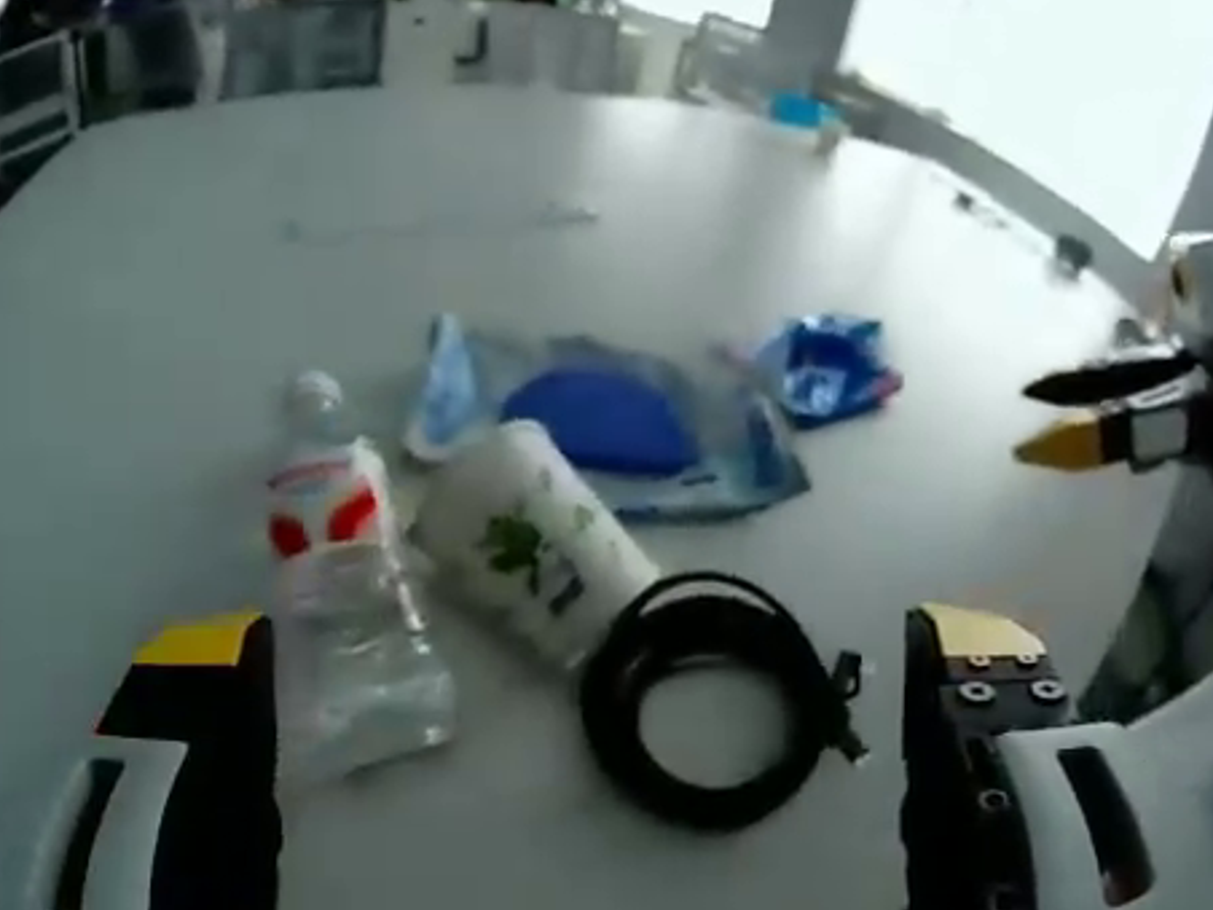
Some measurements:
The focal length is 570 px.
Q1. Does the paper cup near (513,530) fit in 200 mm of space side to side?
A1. yes

